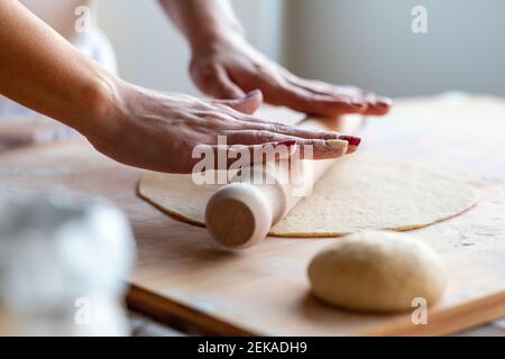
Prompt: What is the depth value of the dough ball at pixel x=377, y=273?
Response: 77 cm

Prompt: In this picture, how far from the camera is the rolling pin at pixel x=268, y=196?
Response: 91 cm

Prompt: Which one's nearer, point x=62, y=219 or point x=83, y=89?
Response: Point x=62, y=219

